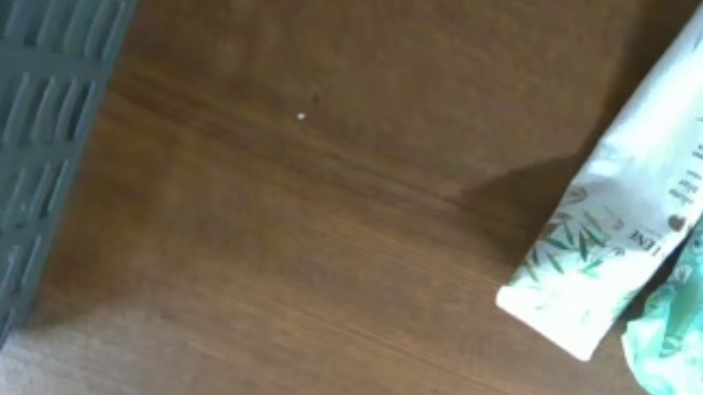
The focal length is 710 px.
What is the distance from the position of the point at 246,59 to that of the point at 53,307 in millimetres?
163

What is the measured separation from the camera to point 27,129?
0.902 feet

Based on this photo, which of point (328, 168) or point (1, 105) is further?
point (328, 168)

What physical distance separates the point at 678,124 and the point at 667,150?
0.042 feet

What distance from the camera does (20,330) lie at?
1.264 ft

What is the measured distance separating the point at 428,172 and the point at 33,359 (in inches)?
9.01

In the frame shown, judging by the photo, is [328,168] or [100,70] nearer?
[100,70]

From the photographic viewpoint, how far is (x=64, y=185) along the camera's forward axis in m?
0.356

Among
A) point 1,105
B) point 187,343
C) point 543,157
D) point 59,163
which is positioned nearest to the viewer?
point 1,105

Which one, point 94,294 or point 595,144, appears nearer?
point 595,144

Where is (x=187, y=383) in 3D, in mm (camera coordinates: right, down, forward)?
(-86, 99, 380)

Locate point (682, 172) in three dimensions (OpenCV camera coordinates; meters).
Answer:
(0.152, -0.012, 0.310)

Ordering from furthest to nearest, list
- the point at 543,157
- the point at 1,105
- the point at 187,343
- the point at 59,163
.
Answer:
1. the point at 187,343
2. the point at 543,157
3. the point at 59,163
4. the point at 1,105

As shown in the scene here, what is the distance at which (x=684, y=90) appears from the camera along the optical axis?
12.35 inches

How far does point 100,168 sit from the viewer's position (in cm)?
37.5

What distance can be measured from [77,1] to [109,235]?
0.455ft

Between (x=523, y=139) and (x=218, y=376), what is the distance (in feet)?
0.664

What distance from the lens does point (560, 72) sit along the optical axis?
1.150 feet

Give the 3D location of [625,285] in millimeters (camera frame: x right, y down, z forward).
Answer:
(127, 41, 313)

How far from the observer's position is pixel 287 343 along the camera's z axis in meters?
0.373

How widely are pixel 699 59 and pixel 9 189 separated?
294mm

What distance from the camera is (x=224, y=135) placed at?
368 mm

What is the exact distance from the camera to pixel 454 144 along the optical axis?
358mm
